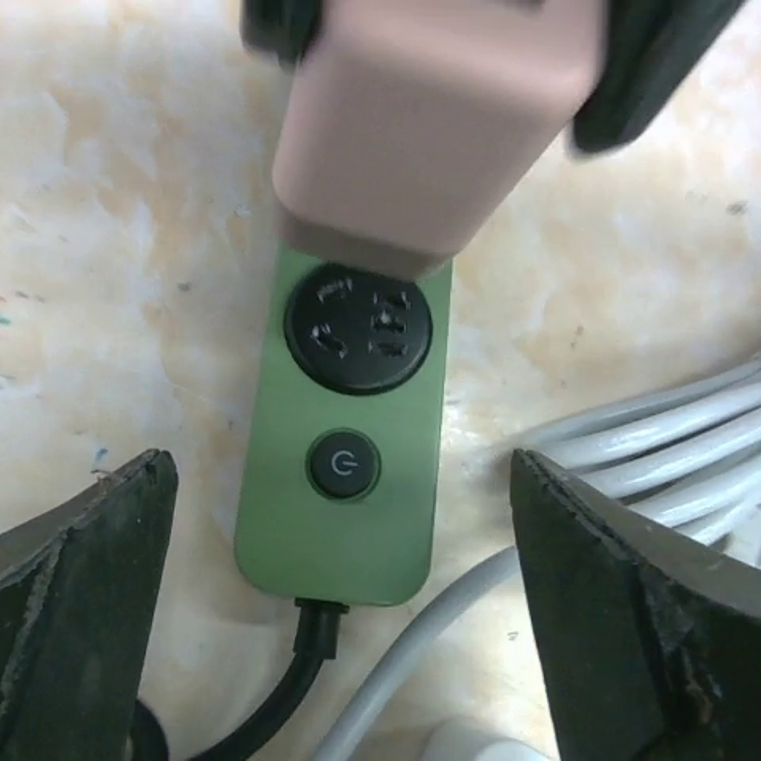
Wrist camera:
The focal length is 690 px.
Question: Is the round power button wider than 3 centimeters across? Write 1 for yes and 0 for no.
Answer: 0

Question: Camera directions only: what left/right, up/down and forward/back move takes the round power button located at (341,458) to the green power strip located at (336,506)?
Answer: Left: 0.1 centimeters, down: 1.1 centimeters, back: 0.2 centimeters.

